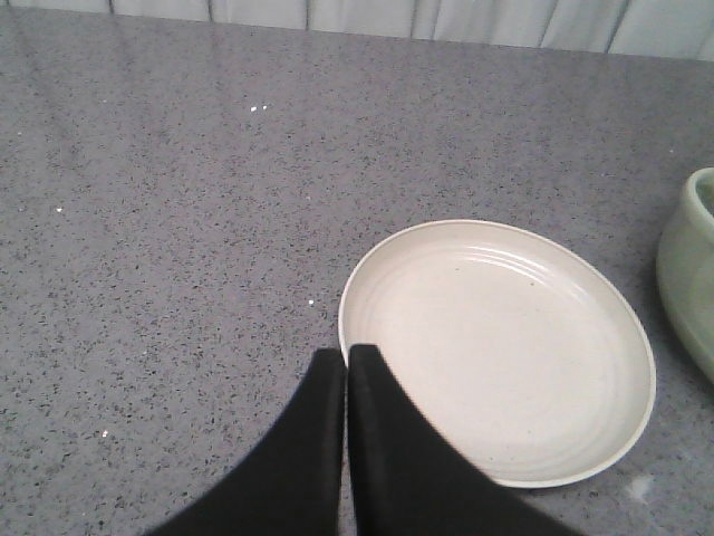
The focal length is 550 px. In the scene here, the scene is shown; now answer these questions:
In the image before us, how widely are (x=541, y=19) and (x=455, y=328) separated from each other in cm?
46.5

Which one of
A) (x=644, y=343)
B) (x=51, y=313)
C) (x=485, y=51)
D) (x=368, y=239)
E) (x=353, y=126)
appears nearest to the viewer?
(x=644, y=343)

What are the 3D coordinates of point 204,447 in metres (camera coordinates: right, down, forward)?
(-0.081, 0.117, 0.321)

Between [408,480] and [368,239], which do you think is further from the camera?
[368,239]

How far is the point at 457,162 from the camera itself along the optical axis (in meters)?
0.518

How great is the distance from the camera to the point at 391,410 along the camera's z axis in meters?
0.089

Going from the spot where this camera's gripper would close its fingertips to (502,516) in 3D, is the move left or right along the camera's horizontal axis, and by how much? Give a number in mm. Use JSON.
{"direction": "right", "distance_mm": 17}

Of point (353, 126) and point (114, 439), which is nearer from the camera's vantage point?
point (114, 439)

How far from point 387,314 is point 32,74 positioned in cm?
47.2

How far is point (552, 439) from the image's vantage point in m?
0.325

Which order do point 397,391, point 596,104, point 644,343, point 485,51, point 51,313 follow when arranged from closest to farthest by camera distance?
point 397,391
point 644,343
point 51,313
point 596,104
point 485,51

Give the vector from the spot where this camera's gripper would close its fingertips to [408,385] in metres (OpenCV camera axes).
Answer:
(0.039, 0.057, 0.221)

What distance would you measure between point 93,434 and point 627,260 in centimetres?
39.7

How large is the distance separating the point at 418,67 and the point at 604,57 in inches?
9.26

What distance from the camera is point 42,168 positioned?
0.482m

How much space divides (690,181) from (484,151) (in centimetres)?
23.1

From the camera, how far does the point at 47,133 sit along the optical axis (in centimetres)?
51.8

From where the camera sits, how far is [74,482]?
30.4cm

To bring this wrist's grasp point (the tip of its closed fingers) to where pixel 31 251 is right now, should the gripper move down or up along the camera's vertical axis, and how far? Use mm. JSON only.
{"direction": "up", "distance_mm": 25}

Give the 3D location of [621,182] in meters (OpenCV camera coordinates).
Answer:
(0.252, -0.057, 0.509)

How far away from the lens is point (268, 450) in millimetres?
79

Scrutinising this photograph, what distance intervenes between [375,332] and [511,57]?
1.483ft

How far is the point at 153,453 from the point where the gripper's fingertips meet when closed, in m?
0.242

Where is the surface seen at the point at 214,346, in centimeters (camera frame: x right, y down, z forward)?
(-8.6, 6.8, 36.7)

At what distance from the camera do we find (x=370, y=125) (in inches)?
21.79

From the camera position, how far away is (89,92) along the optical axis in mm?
568

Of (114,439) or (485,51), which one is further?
(485,51)
